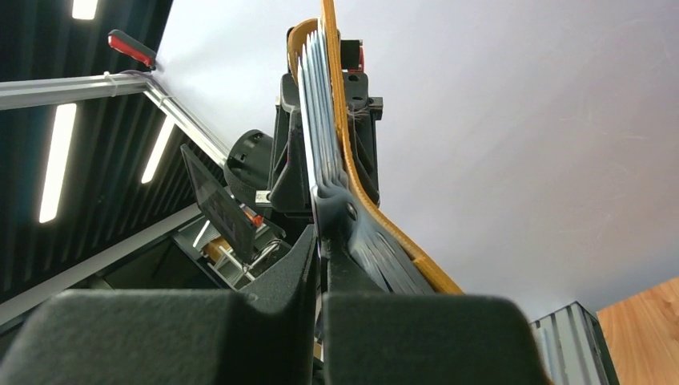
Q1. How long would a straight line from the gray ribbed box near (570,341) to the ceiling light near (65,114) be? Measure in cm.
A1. 266.2 centimetres

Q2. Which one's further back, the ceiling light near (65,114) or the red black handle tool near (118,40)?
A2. the ceiling light

